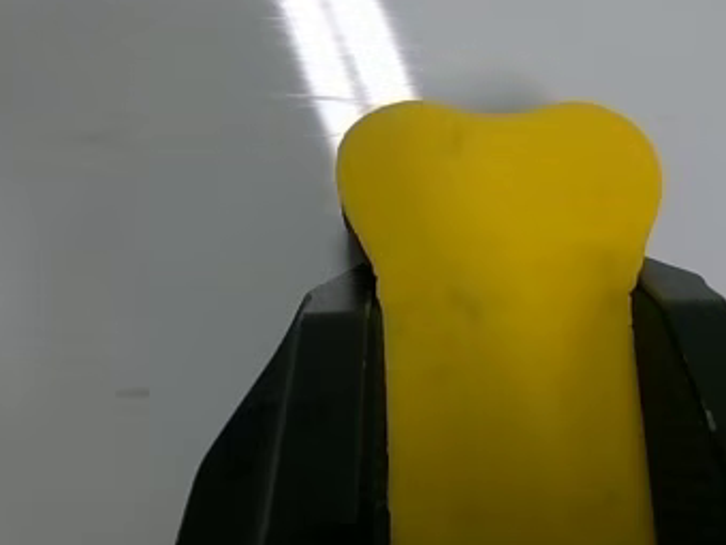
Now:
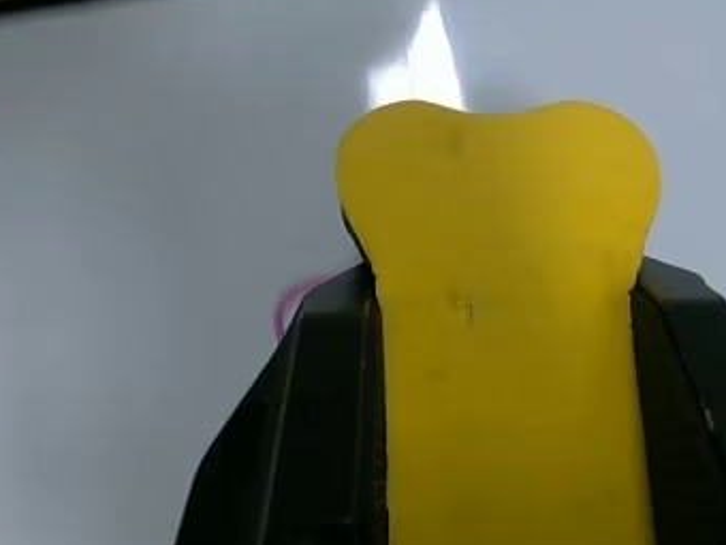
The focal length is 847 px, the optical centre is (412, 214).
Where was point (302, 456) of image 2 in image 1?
on the gripper
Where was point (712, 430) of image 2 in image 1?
on the gripper
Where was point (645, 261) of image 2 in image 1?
on the gripper
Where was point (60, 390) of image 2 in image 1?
out of view
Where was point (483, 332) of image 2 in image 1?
moved
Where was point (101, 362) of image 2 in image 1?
out of view
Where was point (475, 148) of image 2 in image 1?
moved
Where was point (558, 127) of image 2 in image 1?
moved
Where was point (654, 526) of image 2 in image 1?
on the gripper
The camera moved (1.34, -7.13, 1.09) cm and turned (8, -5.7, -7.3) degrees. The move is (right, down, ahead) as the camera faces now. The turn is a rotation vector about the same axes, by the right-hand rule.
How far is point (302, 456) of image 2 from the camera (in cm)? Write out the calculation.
In image 1: it moves with the camera, so can't triangulate
Depth by eye ≈ 6.6 cm
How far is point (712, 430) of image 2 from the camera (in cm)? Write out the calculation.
In image 1: it moves with the camera, so can't triangulate
Depth by eye ≈ 6.7 cm
